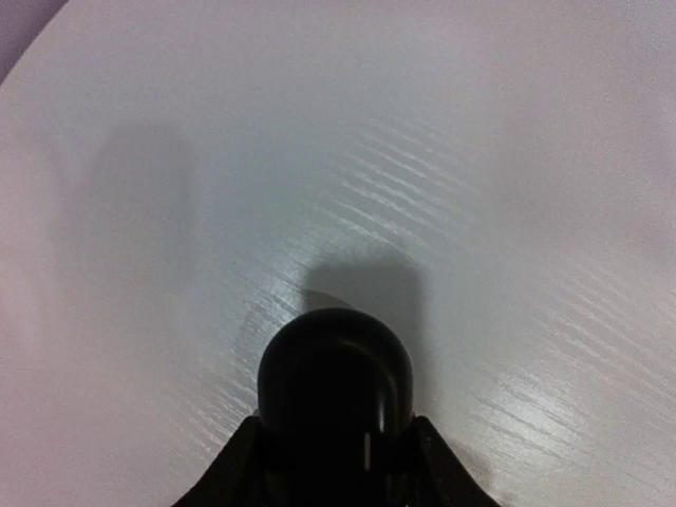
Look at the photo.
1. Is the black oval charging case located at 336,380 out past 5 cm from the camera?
Yes
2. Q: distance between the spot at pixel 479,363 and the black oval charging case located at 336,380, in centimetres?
Looks like 4.7 cm.
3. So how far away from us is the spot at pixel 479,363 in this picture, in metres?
It's 0.097 m away.
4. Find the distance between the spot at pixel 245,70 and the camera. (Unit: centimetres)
I'd estimate 11.7 cm.
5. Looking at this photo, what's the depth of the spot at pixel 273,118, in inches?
I'd say 4.4 in.
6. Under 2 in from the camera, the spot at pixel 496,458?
No
